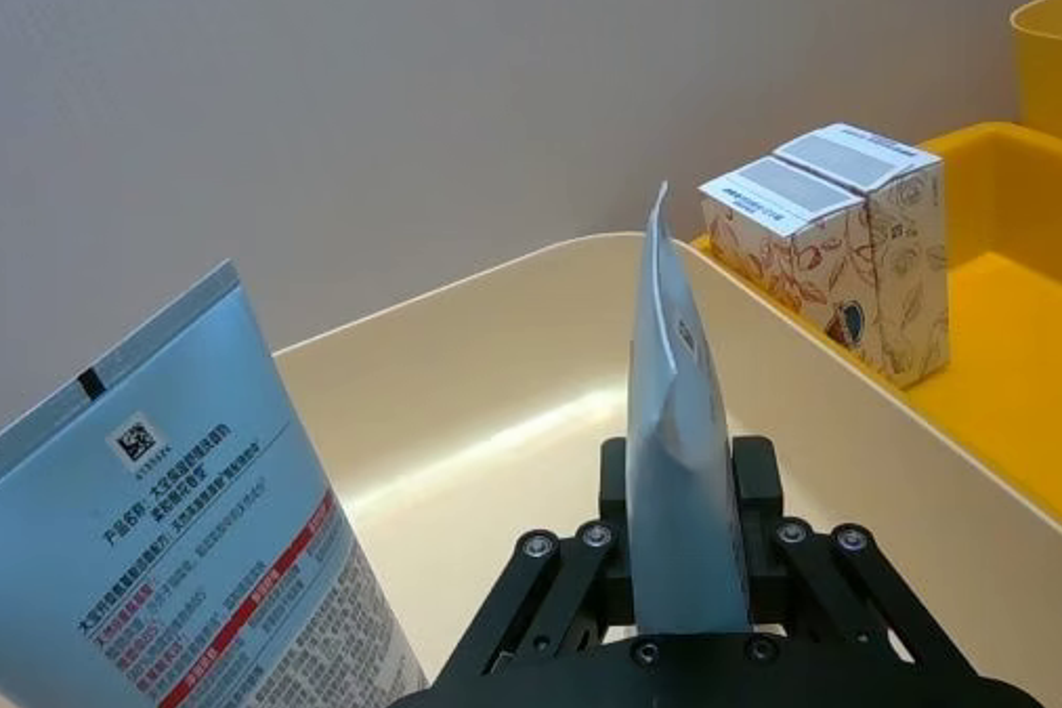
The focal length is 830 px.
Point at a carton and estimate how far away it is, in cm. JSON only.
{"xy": [899, 179], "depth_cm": 29.8}
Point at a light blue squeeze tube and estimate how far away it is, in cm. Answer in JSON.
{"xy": [194, 627], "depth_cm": 14.5}
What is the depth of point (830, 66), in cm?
38.5
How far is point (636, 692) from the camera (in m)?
0.129
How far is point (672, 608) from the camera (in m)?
0.147
